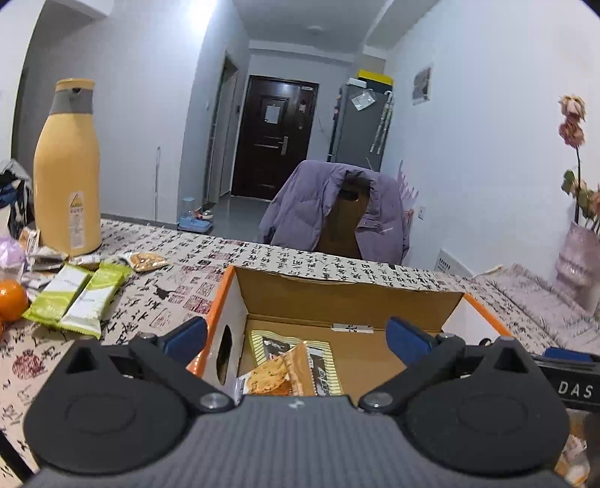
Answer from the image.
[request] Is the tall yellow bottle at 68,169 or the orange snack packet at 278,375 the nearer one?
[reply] orange snack packet
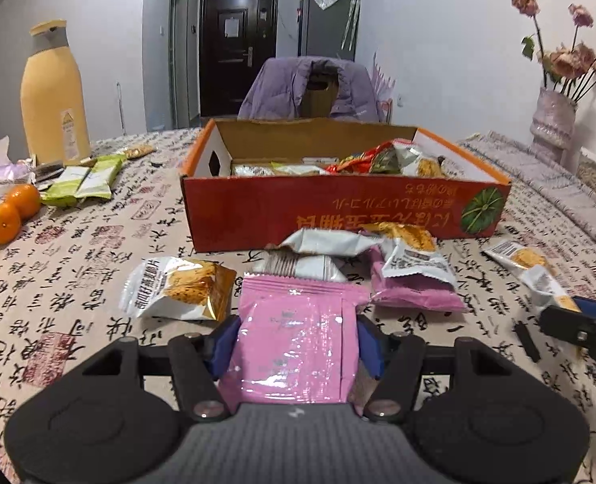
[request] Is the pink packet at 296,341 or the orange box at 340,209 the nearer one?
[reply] pink packet
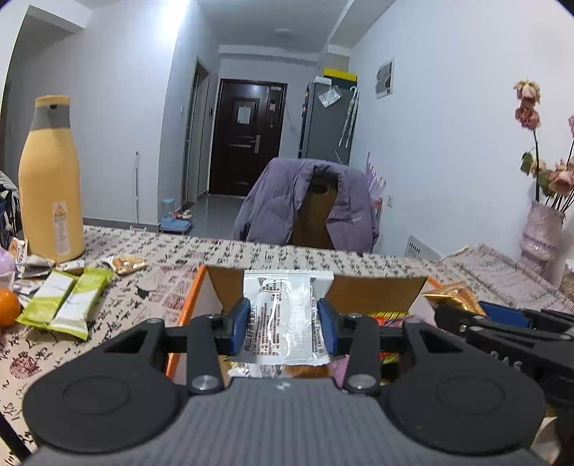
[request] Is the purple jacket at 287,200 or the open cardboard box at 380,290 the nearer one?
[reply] open cardboard box
